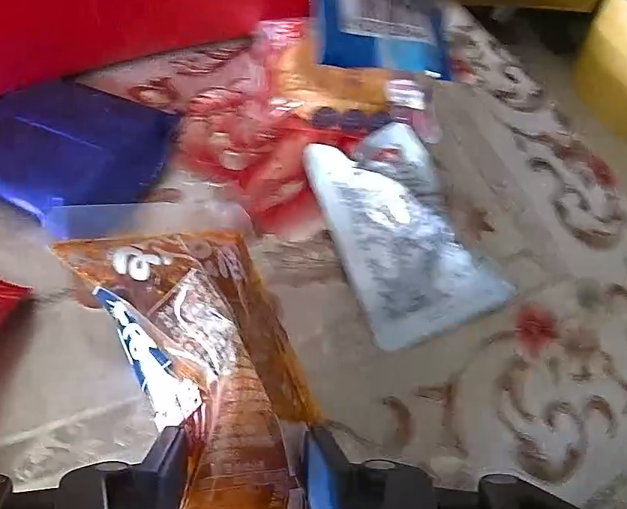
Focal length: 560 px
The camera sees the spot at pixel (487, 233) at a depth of 24.2 cm.
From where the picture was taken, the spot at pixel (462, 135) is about 27.1 cm away.
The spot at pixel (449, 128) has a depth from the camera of 27.2 cm.
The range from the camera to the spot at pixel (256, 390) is 13.3 cm.
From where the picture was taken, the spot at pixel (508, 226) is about 24.7 cm away.
